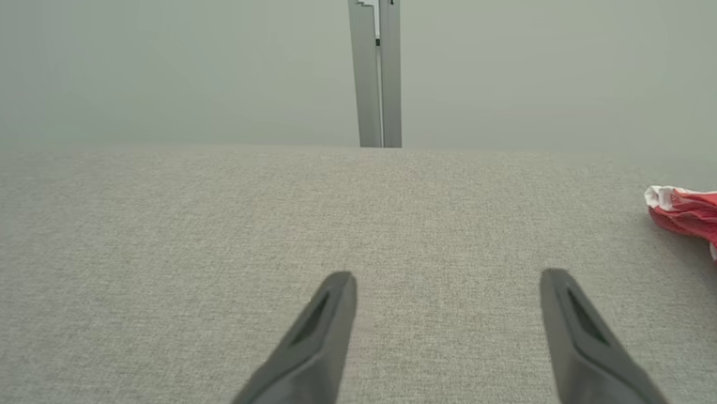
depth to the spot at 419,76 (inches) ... 28.7
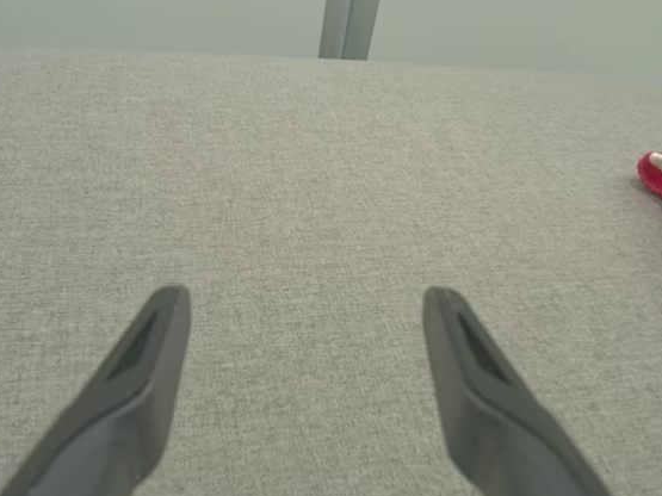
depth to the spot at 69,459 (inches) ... 2.8
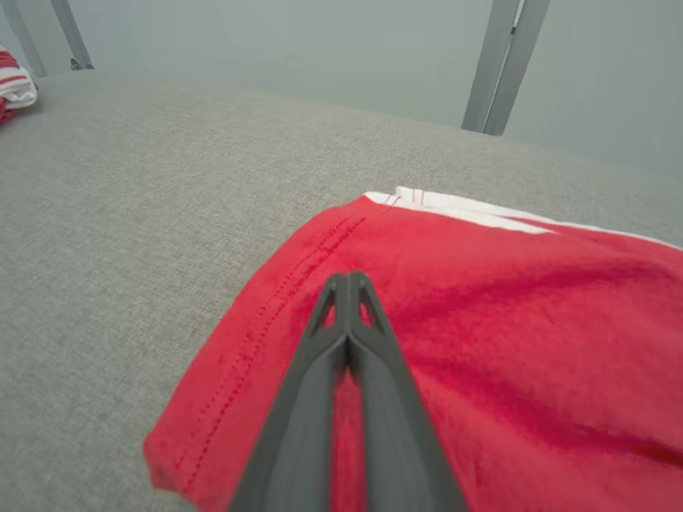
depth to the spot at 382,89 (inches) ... 24.2
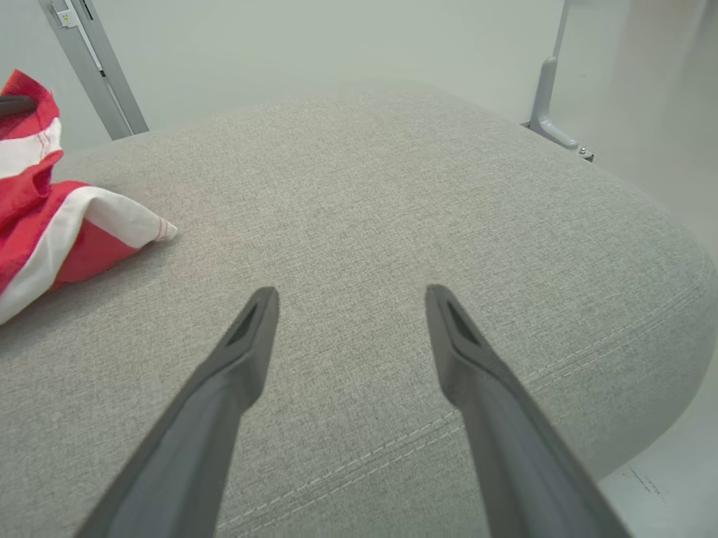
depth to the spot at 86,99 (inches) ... 24.1
